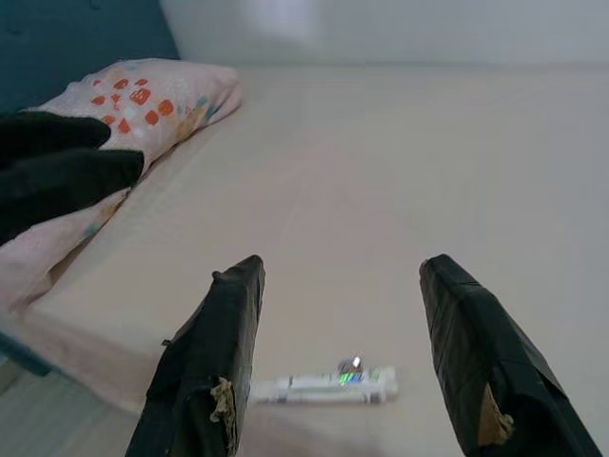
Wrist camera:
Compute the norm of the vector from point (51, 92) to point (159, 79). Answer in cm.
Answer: 28.9 centimetres.
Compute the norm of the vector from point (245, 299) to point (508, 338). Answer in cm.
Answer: 5.0 centimetres.
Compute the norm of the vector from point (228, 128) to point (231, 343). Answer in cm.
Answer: 82.9 centimetres.
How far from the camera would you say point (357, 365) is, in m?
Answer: 0.395 metres.
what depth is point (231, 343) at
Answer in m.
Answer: 0.068 metres.
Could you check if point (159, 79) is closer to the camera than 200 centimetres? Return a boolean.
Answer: True
